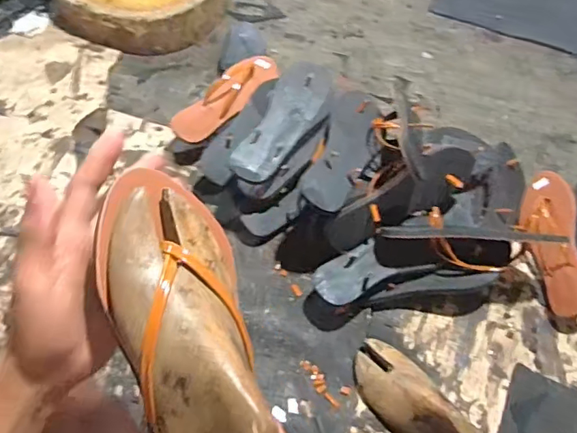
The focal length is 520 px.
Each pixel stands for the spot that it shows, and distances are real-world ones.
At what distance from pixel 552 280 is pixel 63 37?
39.94 inches

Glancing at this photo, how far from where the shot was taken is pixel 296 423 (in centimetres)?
68.1

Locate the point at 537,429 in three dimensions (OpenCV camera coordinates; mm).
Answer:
(328, 281, 686)

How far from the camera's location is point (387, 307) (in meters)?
0.770

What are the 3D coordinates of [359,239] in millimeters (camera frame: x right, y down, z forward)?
(105, 34, 765)

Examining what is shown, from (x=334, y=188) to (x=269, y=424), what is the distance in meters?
0.492

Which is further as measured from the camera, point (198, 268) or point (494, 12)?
point (494, 12)

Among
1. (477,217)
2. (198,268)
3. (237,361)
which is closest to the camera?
(237,361)

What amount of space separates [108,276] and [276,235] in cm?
53.3

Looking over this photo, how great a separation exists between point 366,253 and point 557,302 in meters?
0.298

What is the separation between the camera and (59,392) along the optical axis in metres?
0.342

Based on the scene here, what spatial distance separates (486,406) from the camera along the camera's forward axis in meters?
0.706

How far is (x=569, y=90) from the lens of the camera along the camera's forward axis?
1.070 meters

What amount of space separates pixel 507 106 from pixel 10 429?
1.031 m

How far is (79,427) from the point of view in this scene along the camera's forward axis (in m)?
0.489

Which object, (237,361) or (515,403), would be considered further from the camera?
(515,403)

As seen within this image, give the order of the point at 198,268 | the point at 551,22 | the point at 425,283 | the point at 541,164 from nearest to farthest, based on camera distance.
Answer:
the point at 198,268 < the point at 425,283 < the point at 541,164 < the point at 551,22

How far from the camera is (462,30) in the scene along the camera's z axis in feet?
3.907

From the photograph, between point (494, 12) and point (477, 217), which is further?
point (494, 12)

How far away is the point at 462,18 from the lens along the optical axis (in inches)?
47.84

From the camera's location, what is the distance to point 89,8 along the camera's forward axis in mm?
1014

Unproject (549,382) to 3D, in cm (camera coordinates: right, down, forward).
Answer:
(36.1, 22.9, 72.1)

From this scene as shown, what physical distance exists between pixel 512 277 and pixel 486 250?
0.316 ft
